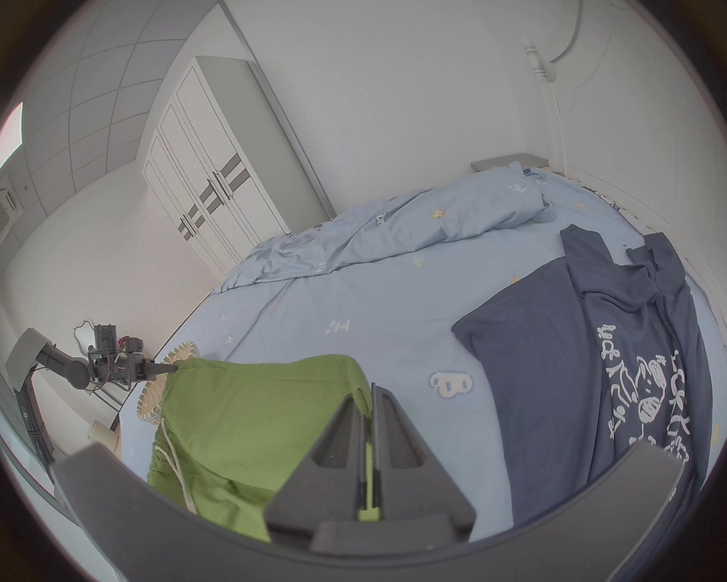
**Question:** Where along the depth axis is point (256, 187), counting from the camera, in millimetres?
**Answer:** 1088 millimetres.

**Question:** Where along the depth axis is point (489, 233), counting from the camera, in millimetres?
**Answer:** 400 millimetres.

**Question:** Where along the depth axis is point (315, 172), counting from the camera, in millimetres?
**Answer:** 1429 millimetres.

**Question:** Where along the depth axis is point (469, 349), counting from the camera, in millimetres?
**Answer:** 229 millimetres.

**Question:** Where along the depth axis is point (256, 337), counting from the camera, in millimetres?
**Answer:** 467 millimetres.

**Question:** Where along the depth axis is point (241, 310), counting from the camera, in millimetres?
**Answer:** 662 millimetres.

